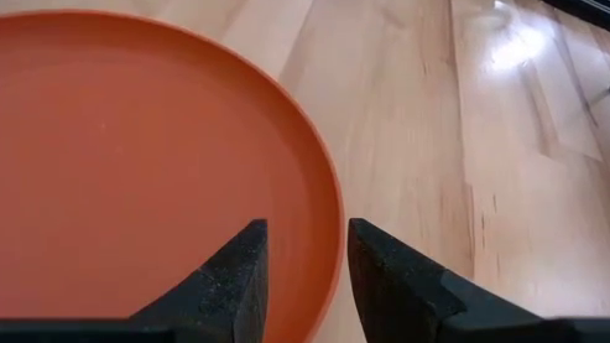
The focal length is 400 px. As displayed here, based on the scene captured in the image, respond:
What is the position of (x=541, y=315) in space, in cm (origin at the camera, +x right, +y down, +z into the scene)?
(12.7, 7.8, 22.7)

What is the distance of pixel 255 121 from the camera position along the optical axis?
21.5cm

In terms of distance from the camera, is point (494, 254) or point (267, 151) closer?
point (267, 151)

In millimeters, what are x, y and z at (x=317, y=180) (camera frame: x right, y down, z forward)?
(6, 4, 196)

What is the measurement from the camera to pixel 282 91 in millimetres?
213

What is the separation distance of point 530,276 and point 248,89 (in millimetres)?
194

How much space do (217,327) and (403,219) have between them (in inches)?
7.54

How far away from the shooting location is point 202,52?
0.219 metres

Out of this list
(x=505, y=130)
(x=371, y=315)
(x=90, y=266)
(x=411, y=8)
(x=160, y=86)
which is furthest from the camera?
(x=411, y=8)

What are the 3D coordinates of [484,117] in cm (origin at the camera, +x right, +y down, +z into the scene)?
(14.1, -4.3, 32.8)

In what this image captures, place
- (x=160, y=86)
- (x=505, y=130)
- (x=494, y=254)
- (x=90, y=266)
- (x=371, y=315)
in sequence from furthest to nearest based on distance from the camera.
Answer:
(x=505, y=130)
(x=494, y=254)
(x=160, y=86)
(x=90, y=266)
(x=371, y=315)

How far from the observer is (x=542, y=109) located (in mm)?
370

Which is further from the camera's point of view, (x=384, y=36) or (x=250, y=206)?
(x=384, y=36)

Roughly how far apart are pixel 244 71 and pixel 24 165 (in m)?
0.115

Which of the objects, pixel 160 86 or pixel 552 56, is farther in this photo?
pixel 552 56

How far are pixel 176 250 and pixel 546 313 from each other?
0.658 feet

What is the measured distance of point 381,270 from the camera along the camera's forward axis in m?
0.082

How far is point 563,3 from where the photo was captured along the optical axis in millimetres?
548

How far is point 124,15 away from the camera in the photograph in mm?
207

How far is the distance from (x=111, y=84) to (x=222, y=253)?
0.518ft

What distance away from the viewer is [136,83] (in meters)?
0.207

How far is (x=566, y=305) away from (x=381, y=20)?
261mm

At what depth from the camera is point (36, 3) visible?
0.231 metres
